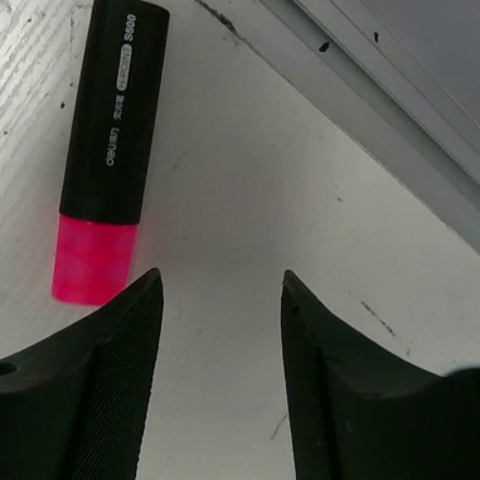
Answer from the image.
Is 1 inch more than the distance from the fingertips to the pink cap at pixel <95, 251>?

No

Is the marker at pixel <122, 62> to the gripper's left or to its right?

Left

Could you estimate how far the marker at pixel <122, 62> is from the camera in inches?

6.3 inches

